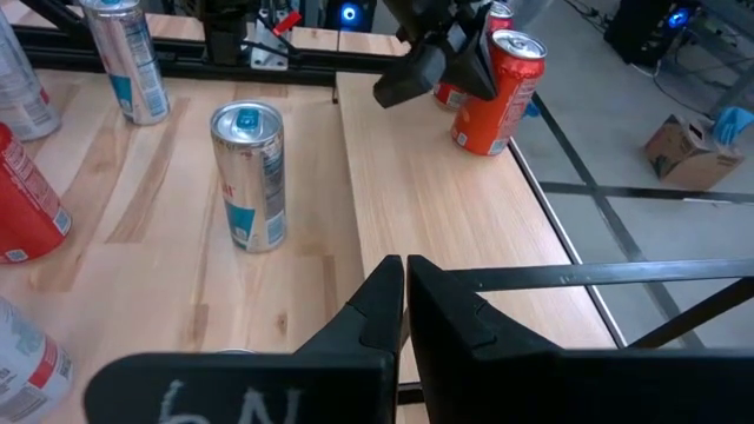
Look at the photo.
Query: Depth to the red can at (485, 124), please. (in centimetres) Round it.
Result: Around 41 cm.
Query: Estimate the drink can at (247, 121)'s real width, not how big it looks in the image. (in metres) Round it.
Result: Around 0.05 m.
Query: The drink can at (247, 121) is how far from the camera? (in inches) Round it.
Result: Around 11 in.
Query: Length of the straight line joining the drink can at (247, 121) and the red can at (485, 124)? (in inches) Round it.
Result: Around 10 in.
